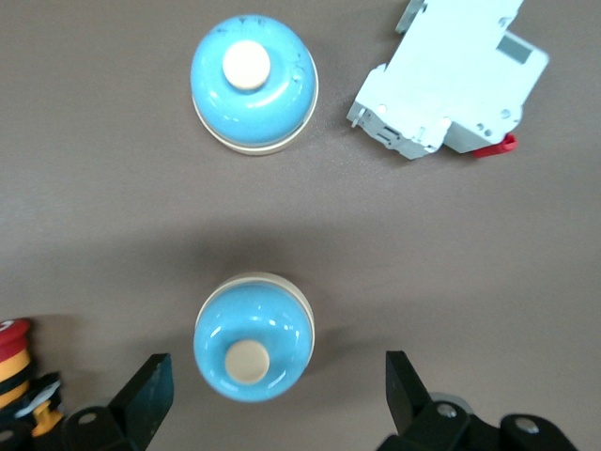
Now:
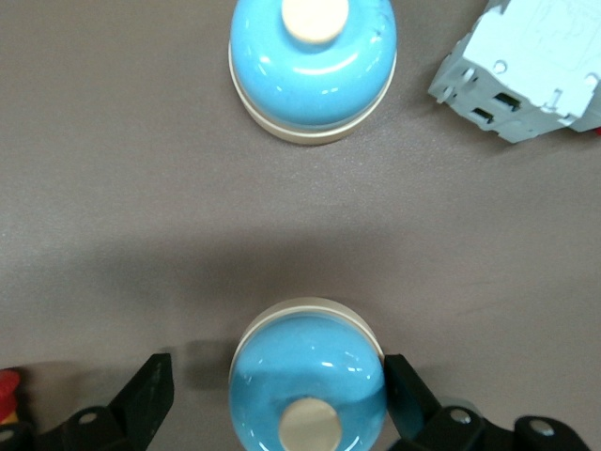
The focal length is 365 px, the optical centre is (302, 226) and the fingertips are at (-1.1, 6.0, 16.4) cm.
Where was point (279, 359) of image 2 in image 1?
[230, 314]
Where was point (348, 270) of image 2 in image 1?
[285, 252]
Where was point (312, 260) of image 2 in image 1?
[256, 244]
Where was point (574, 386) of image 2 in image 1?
[448, 345]
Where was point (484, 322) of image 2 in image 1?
[384, 296]
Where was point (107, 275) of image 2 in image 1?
[97, 250]
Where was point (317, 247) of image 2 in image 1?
[260, 234]
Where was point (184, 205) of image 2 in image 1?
[157, 198]
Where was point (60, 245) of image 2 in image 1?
[60, 225]
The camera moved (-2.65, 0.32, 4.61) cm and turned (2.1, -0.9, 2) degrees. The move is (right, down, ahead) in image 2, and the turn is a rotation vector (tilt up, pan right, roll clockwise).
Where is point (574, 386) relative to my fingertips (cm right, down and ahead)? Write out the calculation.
In image 1: (448, 345)
Lens distortion: small
Corrected for the turn = (448, 345) rotated by (-2.1, 0.9, -2) degrees = (461, 355)
Shift in x = 461 − 574 = -113 px
Pixels from centre = 461 − 302 = 159 px
Depth = (focal length × move right − pixels from centre × move ahead) / shift = (365 × (-2.65) − 159 × 4.61) / (-113) = (-967.25 − 732.99) / (-113) = -1700.24 / (-113) = 15.0 cm
Right of the camera = (x − centre x) × depth / focal length = (574 − 302) × 15.0 / 365 = 11.2 cm
Down from the camera = (y − centre y) × depth / focal length = (386 − 226) × 15.0 / 365 = 6.6 cm
From the fingertips = (right, down, depth) − fingertips = (11.2, 6.6, 15.0) − (-1.1, 6.0, 16.4) = (12.3, 0.6, -1.4) cm
If I closed now, would that point be between the fingertips? no
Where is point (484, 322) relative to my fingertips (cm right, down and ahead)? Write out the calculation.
In image 1: (384, 296)
Lens distortion: small
Corrected for the turn = (384, 296) rotated by (-2.1, 0.9, -2) degrees = (393, 307)
Shift in x = 393 − 484 = -91 px
Pixels from centre = 393 − 302 = 91 px
Depth = (focal length × move right − pixels from centre × move ahead) / shift = (365 × (-2.65) − 91 × 4.61) / (-91) = (-967.25 − 419.51) / (-91) = -1386.76 / (-91) = 15.2 cm
Right of the camera = (x − centre x) × depth / focal length = (484 − 302) × 15.2 / 365 = 7.6 cm
Down from the camera = (y − centre y) × depth / focal length = (322 − 226) × 15.2 / 365 = 4.0 cm
From the fingertips = (right, down, depth) − fingertips = (7.6, 4.0, 15.2) − (-1.1, 6.0, 16.4) = (8.7, -2.0, -1.2) cm
If I closed now, would that point be between the fingertips? no
